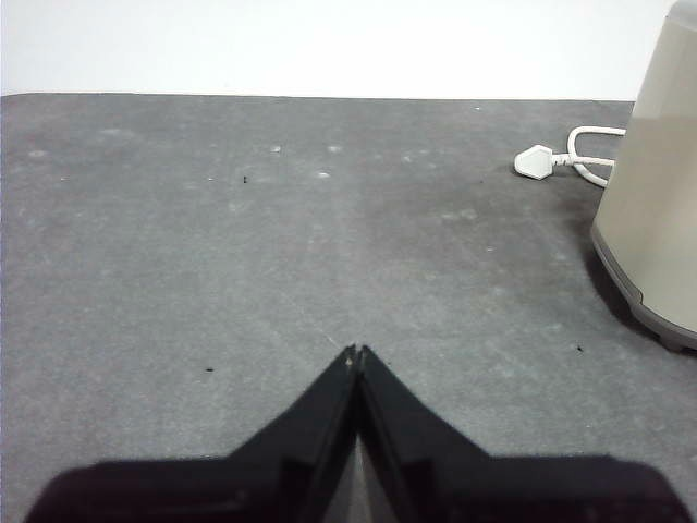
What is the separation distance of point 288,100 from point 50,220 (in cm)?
37.7

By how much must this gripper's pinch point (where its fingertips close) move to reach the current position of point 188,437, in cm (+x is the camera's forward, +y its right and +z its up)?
(10.4, -8.0, -5.7)

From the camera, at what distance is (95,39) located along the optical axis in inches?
25.27

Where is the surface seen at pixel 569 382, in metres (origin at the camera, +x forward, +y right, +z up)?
(0.275, 0.117, -0.067)

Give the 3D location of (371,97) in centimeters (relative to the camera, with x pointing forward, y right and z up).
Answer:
(71.3, 2.2, 23.7)

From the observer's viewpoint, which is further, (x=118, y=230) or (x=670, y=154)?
(x=118, y=230)

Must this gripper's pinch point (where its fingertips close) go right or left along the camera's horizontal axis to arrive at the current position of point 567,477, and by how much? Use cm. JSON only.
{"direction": "right", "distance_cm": 2.3}

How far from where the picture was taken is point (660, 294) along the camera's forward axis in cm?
28.4

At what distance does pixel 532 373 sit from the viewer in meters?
0.279

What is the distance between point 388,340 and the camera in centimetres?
29.6

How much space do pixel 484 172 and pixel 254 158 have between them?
0.237 meters

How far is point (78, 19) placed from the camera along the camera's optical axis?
2.055 ft

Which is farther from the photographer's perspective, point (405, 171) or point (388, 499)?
point (405, 171)

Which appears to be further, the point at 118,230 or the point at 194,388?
the point at 118,230

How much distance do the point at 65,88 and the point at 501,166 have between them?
0.580m

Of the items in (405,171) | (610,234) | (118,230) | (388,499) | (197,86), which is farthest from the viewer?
(197,86)

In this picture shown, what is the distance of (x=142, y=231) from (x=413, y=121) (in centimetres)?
37.5

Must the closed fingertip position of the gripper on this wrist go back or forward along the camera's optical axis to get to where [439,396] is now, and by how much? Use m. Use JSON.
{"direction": "forward", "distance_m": 0.130}

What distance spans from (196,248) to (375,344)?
163 millimetres

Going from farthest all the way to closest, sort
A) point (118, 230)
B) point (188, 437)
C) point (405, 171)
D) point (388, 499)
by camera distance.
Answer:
point (405, 171) → point (118, 230) → point (188, 437) → point (388, 499)

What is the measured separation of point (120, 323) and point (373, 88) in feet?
1.747

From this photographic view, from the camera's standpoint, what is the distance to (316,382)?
0.107 meters

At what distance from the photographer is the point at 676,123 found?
273 millimetres

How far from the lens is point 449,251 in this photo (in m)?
0.380

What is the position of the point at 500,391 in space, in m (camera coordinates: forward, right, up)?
(0.267, 0.077, -0.070)

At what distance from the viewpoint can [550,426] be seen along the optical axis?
0.250 m

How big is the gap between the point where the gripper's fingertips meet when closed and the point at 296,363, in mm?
153
